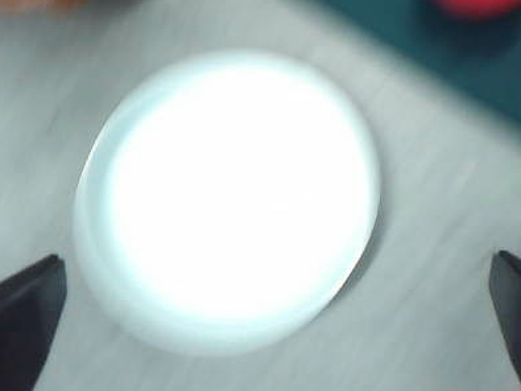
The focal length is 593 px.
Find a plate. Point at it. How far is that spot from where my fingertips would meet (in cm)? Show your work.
Where the fingertips would meet: at (283, 272), depth ≈ 12.3 cm
Plate: at (230, 198), depth ≈ 38.1 cm
Ahead = object depth - fingertip depth = 38.1 - 12.3 = 25.8 cm
Right of the fingertips ≈ -3.2 cm
Down from the fingertips ≈ 1.5 cm
Total distance = sqrt(ahead^2 + right^2 + down^2) = sqrt(25.8^2 + (-3.2)^2 + 1.5^2) = 26.0 cm
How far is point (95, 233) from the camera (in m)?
0.372
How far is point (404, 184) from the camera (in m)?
0.375
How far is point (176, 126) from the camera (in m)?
0.403
